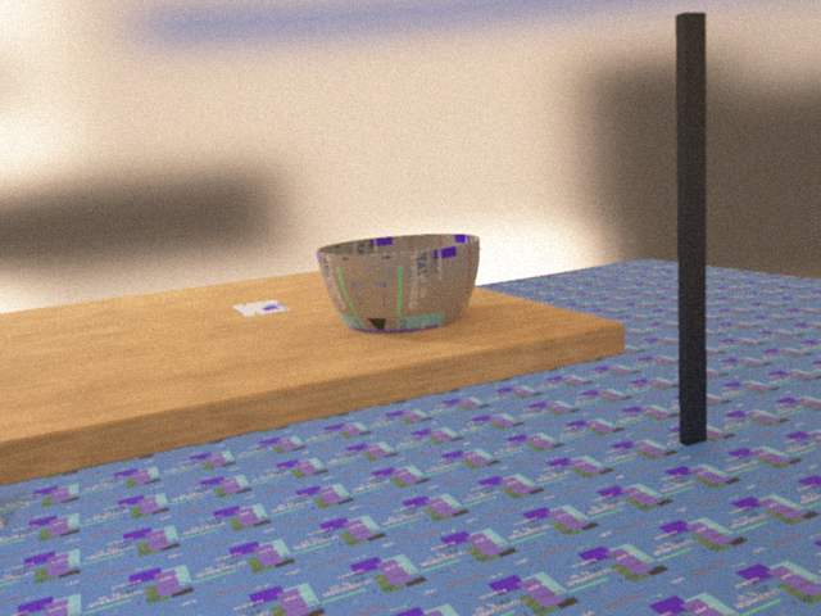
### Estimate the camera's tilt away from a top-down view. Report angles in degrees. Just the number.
79

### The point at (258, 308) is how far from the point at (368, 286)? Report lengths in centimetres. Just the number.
25.4

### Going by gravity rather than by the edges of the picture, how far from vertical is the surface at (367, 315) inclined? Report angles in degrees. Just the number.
26

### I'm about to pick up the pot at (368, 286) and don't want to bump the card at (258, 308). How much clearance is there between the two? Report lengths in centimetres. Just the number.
9.9

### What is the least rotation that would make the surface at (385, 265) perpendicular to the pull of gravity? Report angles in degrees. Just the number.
87

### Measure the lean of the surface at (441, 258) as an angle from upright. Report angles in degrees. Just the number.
3

